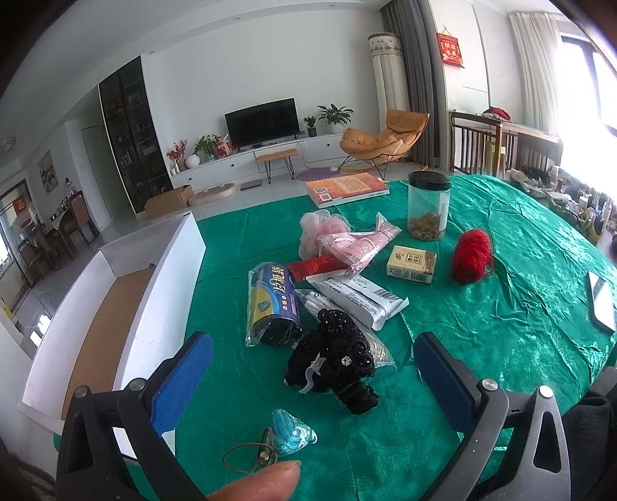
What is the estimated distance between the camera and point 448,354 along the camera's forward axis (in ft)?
0.270

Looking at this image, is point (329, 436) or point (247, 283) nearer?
point (329, 436)

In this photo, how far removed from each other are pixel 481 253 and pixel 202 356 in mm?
378

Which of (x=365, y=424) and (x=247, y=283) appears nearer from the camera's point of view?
(x=365, y=424)

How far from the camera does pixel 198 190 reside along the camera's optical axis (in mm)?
2788

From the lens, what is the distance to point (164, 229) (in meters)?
0.467

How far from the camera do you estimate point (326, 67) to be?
86.48 inches

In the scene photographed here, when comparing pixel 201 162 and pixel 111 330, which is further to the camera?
pixel 201 162

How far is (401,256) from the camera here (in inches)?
14.33

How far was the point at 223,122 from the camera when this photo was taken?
2468mm

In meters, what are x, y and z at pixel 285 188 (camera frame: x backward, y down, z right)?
(-2.414, -0.805, -0.272)

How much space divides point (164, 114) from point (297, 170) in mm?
2013

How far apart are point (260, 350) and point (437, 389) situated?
0.835 feet

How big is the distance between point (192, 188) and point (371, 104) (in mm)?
2595

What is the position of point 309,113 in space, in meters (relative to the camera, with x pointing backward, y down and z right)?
(-2.547, -1.886, -0.014)

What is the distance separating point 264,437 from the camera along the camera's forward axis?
19.5 cm

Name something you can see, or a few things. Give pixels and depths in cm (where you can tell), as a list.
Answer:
- brown cord (264,444)
- brown floor (116,308): 39.3 cm
- pink mesh bath puff (320,231)

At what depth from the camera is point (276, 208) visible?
647mm
